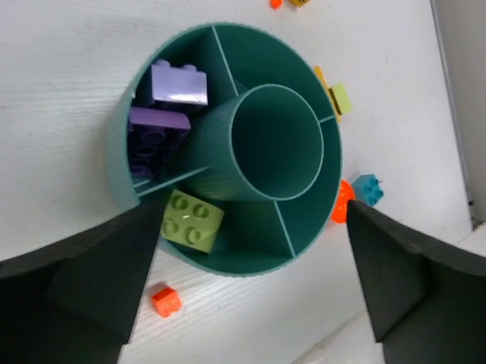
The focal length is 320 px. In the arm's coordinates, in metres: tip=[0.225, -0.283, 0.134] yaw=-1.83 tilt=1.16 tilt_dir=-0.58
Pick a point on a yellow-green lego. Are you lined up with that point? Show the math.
Yellow-green lego: at (191, 221)
Spot straight below the gripper: (188, 213)
Error right in the picture ~ 0.003 m
Error up in the picture ~ -0.006 m
Picture right, in the arm's axes = (cos(yaw), sin(yaw)) = (cos(-1.83), sin(-1.83)) = (-0.256, -0.967)
Picture up, in the arm's axes = (-sin(yaw), cos(yaw)) = (0.967, -0.256)
Move = error right * picture right + error up * picture up = 0.003 * (-0.256, -0.967) + (-0.006) * (0.967, -0.256) = (-0.007, -0.001) m
Target = tip + move = (0.225, -0.283) + (-0.007, -0.001) = (0.218, -0.284) m
Distance to move = sqrt((-0.007)**2 + (-0.001)**2) = 0.007 m
Lined up (within 0.02 m)? 0.007 < 0.02, so yes
